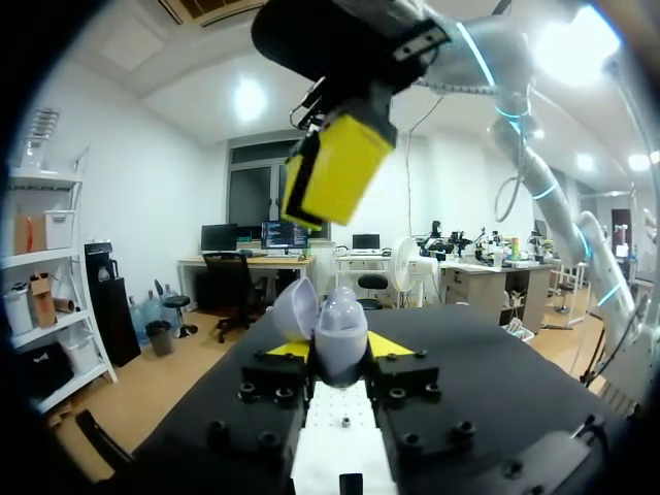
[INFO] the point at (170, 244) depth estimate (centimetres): 200.8
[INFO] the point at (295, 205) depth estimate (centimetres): 10.1
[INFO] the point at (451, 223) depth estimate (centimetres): 259.8
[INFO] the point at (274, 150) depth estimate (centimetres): 286.7
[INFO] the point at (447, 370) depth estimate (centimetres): 31.6
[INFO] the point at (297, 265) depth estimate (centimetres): 206.6
